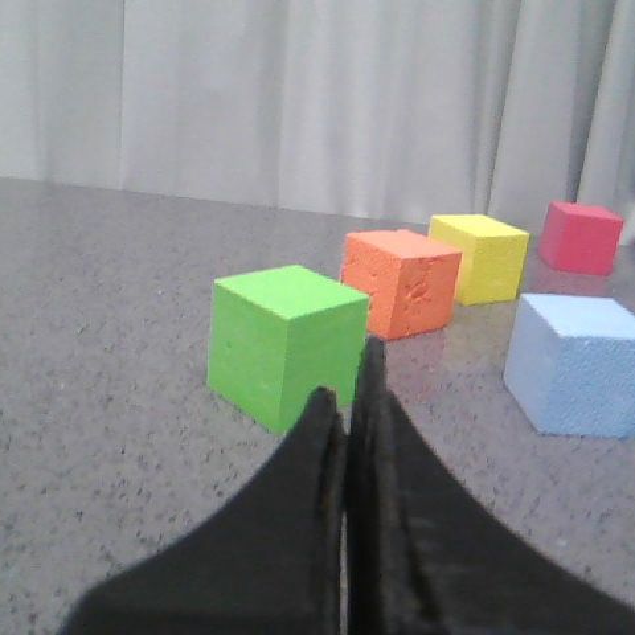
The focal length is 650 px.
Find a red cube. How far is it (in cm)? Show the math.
Location: (580, 234)
Edges: (543, 230), (617, 245)
Apparent size = √((617 - 543)² + (245 - 230)²) = 76 px
True size ≈ 7.6 cm
Distance = focal length · true size / apparent size = 650 · 7.6 / 76 = 65.0 cm
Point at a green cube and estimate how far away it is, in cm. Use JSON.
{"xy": [289, 324], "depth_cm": 30.5}
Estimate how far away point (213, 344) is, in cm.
34.6
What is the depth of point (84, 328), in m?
0.408
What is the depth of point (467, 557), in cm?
6.8
